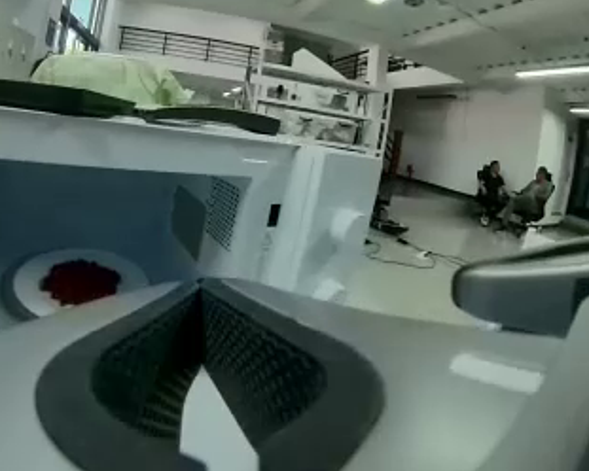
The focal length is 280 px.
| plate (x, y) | (33, 286) |
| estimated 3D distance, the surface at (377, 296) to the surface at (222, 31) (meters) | 4.39 |
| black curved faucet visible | No. |
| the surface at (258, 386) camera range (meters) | 0.09 |
